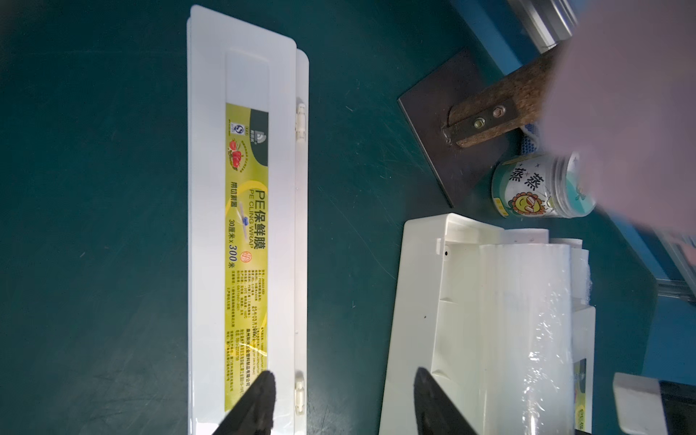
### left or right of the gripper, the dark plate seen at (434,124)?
right

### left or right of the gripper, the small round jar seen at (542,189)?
right

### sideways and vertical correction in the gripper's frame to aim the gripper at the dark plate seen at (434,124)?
right 10.8 cm / up 6.8 cm

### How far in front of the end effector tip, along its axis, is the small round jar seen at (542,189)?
about 21.4 cm

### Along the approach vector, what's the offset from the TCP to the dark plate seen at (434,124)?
about 25.3 cm

